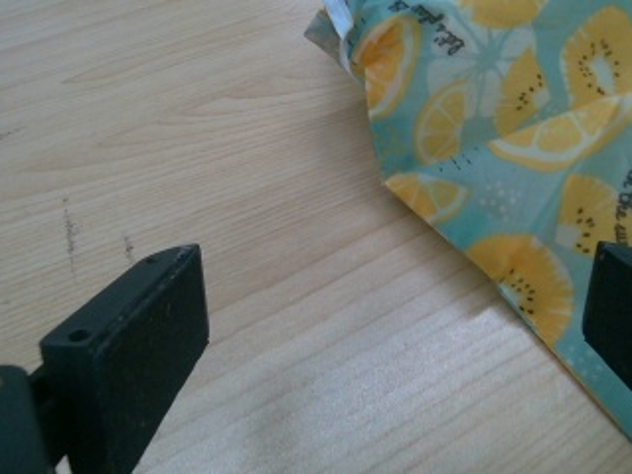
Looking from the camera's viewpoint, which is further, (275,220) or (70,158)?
(70,158)

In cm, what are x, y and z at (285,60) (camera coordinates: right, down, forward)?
(-1.6, -9.3, 22.7)

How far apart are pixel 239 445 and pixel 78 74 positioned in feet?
0.687

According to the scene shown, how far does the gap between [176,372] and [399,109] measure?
116 mm

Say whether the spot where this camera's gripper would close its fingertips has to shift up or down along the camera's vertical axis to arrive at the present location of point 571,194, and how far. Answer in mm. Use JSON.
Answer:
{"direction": "up", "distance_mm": 21}

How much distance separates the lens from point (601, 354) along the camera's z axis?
8.6 centimetres

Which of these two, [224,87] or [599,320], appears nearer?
[599,320]

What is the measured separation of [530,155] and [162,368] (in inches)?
4.86

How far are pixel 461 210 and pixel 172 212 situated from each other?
4.52 inches

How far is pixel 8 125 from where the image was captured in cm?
21.9

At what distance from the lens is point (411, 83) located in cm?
15.2

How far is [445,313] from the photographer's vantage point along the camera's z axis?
146 mm

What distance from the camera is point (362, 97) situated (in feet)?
0.676

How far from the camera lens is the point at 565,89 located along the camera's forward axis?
0.440ft

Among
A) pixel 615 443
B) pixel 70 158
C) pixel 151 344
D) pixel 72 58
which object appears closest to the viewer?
pixel 151 344

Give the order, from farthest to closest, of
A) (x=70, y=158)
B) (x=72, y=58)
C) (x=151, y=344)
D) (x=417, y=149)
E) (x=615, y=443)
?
(x=72, y=58) → (x=70, y=158) → (x=417, y=149) → (x=615, y=443) → (x=151, y=344)

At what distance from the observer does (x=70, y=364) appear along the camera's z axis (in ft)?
0.202

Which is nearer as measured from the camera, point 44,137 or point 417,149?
point 417,149

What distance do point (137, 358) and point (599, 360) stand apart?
0.134 m

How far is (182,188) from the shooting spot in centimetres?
18.8

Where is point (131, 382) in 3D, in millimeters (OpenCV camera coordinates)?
(-29, 23, 70)

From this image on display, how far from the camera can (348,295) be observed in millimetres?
154

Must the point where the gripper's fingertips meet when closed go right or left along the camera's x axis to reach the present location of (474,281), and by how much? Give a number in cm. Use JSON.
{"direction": "right", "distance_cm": 3.9}

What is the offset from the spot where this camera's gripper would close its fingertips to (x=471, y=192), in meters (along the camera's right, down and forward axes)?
(0.035, -0.023, 0.030)

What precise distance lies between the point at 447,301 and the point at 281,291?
0.060 meters

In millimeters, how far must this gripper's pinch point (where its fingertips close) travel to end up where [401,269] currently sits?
47

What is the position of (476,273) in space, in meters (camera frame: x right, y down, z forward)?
(0.059, 0.013, 0.153)
